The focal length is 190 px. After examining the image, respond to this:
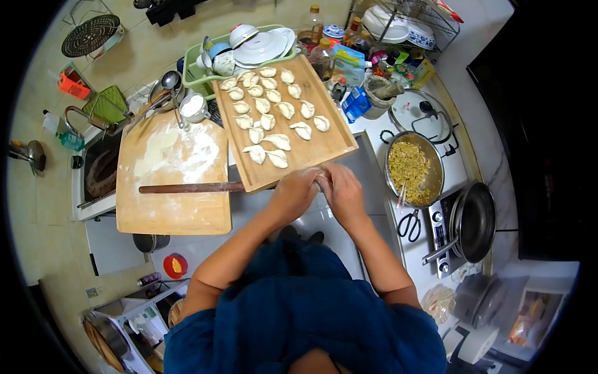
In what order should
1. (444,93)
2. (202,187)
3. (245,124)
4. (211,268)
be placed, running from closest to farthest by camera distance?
(211,268)
(245,124)
(202,187)
(444,93)

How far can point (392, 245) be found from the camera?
0.698 metres

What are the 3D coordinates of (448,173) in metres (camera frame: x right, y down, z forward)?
(0.744, -0.016, 0.744)

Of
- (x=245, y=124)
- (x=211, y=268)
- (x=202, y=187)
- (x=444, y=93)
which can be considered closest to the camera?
(x=211, y=268)

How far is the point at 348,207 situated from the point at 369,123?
50.1 cm

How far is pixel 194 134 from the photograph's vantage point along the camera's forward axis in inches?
25.40

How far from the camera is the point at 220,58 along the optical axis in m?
0.580

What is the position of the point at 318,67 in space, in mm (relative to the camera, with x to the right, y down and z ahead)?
(64, -369, 568)

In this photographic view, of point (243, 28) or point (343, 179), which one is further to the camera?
point (243, 28)

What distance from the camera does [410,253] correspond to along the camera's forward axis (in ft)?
2.030

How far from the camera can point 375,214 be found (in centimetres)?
77.0

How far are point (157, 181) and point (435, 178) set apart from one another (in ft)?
3.552

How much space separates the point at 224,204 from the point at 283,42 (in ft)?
2.028

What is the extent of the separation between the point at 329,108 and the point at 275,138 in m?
0.191

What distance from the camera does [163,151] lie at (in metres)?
0.624

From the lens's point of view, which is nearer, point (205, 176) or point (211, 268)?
point (211, 268)

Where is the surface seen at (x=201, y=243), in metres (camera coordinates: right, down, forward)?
(-0.829, 0.561, 1.402)

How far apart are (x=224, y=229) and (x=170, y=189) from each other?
258 millimetres

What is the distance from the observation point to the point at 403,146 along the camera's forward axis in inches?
25.02

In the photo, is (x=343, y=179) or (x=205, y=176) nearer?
(x=343, y=179)

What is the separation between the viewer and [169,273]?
1.108 metres

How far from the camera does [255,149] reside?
0.489 metres

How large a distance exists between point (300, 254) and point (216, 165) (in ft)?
1.369
